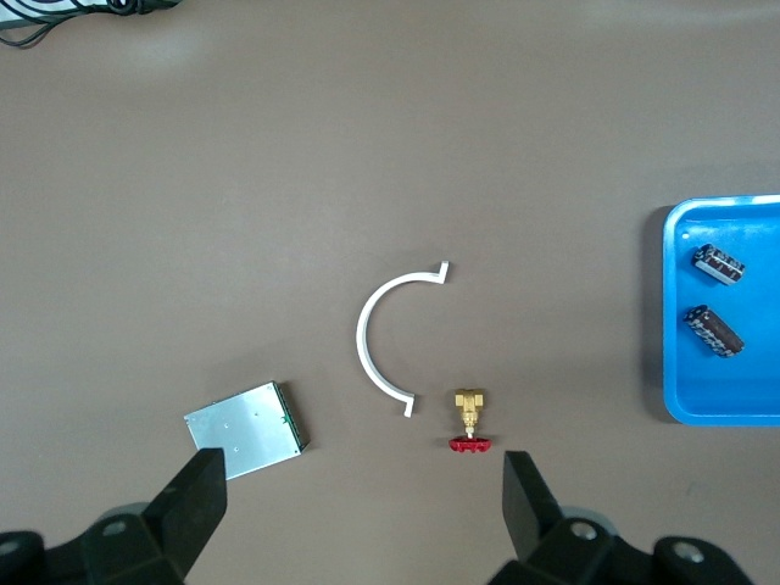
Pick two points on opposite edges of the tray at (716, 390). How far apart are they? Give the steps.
Real size: about 25.9 cm
Opposite edges: (721, 198), (721, 424)
Size in pixels = 424 - 198 = 226 px
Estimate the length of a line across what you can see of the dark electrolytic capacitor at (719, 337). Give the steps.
Real size: about 6.5 cm
Opposite edges: (692, 310), (735, 353)
Size in pixels = sqrt((735 - 692)^2 + (353 - 310)^2) = 61 px
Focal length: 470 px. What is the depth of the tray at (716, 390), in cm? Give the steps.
Depth = focal length * real size / size in pixels = 470 * 25.9 / 226 = 53.9 cm
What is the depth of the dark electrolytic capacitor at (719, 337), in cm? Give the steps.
Depth = focal length * real size / size in pixels = 470 * 6.5 / 61 = 50.1 cm
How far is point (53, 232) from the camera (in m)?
0.65
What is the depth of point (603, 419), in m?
0.58
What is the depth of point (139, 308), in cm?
64.4
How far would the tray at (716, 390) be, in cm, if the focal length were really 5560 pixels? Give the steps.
Depth = focal length * real size / size in pixels = 5560 * 25.9 / 226 = 637.2 cm
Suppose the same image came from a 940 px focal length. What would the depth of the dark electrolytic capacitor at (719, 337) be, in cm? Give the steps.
Depth = focal length * real size / size in pixels = 940 * 6.5 / 61 = 100.2 cm
